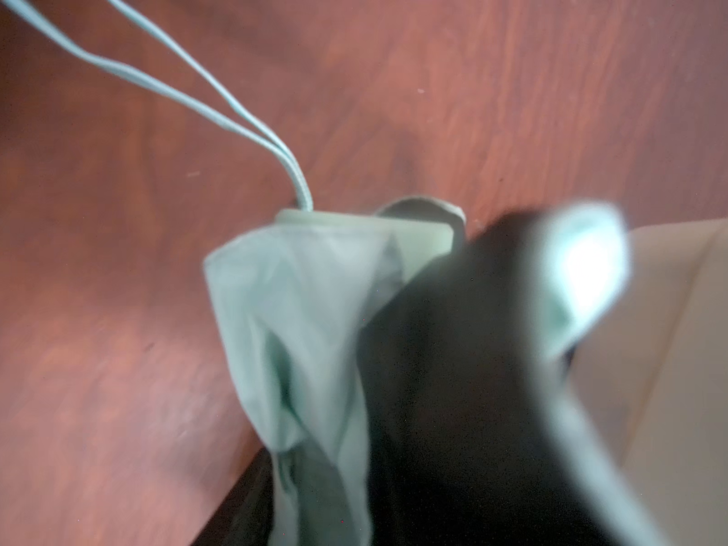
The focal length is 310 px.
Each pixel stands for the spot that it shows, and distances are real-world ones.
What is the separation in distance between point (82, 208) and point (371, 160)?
103 mm

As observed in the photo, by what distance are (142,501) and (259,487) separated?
95 mm

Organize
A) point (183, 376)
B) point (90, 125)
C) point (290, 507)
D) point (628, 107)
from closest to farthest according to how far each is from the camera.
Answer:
point (290, 507) < point (90, 125) < point (183, 376) < point (628, 107)

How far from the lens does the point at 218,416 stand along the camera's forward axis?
0.409 ft

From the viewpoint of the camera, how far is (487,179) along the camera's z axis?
13.5 centimetres

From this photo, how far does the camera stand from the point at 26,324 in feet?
0.34

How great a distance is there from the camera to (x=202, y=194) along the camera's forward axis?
11.0 cm

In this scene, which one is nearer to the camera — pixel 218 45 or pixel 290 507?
pixel 290 507

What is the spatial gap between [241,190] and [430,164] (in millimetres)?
75

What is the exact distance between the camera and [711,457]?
0.09 m

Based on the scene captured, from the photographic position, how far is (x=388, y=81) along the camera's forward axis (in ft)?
0.39

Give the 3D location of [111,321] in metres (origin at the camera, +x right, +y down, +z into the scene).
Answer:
(-0.094, 0.017, 0.109)

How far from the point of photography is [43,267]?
0.10m

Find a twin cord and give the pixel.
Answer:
[184,98]

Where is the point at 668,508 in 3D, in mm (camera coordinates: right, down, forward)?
(95, 69, 97)

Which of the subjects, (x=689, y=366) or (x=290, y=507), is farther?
(x=689, y=366)

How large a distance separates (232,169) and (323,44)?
53mm

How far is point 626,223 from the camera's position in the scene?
0.15 m
